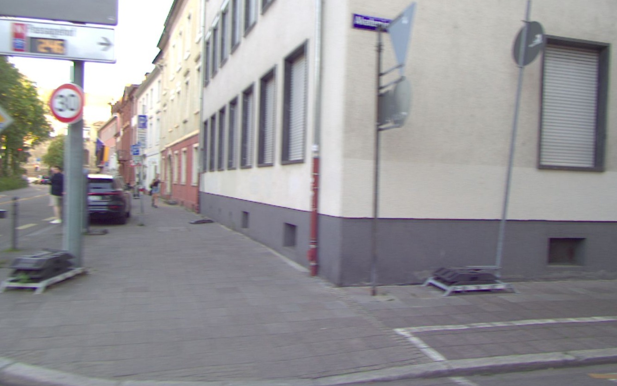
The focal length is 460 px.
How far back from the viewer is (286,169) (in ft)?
28.6

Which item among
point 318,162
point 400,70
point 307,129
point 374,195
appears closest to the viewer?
point 400,70

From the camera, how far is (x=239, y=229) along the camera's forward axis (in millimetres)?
11991

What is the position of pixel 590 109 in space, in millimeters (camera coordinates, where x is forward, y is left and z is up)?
(7937, -4771, 1371)

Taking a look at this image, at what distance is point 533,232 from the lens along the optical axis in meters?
7.50

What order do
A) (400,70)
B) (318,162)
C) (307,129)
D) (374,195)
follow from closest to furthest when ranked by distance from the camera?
(400,70)
(374,195)
(318,162)
(307,129)

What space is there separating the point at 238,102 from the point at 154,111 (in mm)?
28558

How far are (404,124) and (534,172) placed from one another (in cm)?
243

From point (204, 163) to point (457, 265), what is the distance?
47.3 ft

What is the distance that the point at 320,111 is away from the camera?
7.22 metres

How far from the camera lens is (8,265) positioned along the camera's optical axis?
687 cm

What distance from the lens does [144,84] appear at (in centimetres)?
4330

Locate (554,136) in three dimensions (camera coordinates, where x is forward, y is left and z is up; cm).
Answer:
(775, -407, 90)

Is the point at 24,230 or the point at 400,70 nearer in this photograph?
the point at 400,70

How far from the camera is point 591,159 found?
7.94 metres

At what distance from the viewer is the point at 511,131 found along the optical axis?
7.19 m

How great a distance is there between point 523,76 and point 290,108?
4.10 meters

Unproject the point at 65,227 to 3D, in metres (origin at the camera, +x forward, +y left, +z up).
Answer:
(12.20, 6.61, -0.91)

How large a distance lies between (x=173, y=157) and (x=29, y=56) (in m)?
21.2

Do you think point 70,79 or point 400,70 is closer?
point 400,70

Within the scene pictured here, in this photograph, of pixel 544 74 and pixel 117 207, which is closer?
pixel 544 74

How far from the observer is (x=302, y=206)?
25.9 feet

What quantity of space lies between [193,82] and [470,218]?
17.3m
